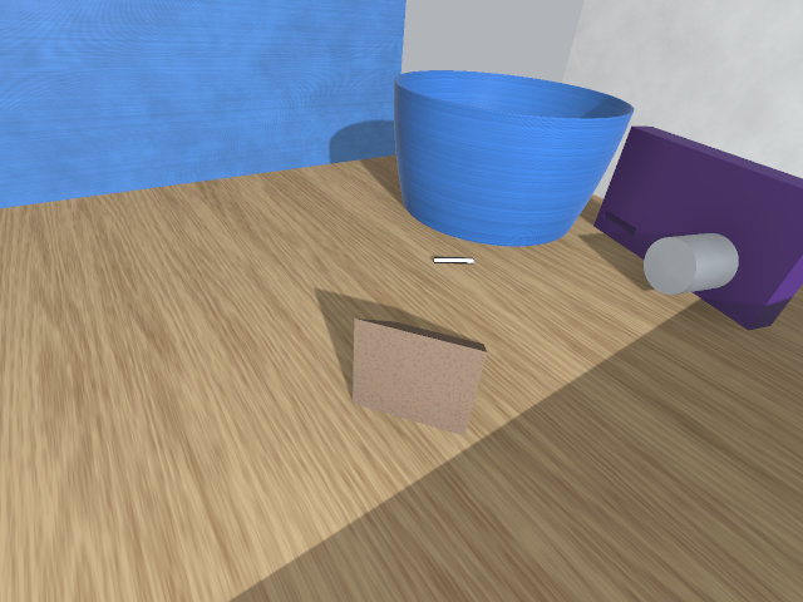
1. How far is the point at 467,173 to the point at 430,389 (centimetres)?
22.3 cm
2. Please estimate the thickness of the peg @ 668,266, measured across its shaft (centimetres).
4.7 cm
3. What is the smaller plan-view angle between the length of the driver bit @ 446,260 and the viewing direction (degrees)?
82 degrees
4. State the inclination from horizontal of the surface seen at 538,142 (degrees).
86 degrees
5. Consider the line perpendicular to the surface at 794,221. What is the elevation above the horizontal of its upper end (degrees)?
0 degrees
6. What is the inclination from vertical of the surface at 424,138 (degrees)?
6 degrees
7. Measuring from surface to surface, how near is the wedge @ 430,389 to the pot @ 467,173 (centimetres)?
14.6 cm
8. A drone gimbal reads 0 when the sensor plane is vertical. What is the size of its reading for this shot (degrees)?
36 degrees
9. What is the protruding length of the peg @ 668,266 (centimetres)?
4.5 cm
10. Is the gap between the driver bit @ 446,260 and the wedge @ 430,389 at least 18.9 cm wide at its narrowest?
no
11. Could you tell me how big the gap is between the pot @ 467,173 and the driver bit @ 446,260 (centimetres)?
3.8 cm
